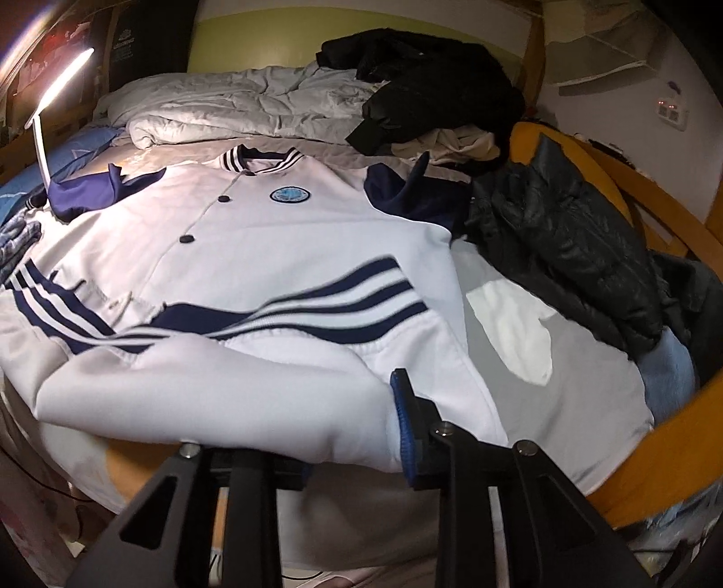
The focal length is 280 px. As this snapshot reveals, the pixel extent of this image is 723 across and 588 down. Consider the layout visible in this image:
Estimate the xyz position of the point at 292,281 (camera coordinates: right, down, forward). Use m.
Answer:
(-0.057, -0.020, 0.230)

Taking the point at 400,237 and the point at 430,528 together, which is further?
the point at 400,237

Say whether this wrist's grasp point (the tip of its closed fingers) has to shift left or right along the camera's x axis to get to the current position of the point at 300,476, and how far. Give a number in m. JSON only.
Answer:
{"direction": "left", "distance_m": 0.018}

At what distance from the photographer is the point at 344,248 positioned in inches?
10.56

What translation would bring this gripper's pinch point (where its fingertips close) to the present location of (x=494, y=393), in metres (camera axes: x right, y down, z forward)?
(0.101, 0.030, 0.056)

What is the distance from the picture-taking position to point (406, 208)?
1.155ft

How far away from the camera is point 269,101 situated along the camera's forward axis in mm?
759

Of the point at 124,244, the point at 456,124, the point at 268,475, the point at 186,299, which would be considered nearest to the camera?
the point at 268,475

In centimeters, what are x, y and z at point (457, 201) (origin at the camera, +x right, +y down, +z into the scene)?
(16.7, -17.6, 42.9)

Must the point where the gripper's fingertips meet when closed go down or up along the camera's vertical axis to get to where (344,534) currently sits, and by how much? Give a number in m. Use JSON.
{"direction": "down", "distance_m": 0.086}

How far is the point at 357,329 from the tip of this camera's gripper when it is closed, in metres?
0.047

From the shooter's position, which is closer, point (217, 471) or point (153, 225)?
point (217, 471)

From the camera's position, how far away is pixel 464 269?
0.286 meters

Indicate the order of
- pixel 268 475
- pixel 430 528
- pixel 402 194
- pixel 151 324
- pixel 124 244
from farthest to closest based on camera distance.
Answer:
pixel 402 194
pixel 124 244
pixel 151 324
pixel 430 528
pixel 268 475

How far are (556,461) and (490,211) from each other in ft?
0.820

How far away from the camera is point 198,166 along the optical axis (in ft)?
1.465

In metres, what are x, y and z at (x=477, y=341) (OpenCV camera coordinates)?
(0.099, 0.030, 0.216)

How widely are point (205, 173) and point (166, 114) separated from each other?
0.522m

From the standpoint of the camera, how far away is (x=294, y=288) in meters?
0.224

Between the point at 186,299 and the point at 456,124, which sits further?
the point at 456,124

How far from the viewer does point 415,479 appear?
66 mm

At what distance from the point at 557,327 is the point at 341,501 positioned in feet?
0.832

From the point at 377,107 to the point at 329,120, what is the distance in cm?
17.5

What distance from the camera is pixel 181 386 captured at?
0.075m

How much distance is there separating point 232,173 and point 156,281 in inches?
12.39

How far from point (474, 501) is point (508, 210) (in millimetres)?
266

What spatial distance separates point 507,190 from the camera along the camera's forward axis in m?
0.271
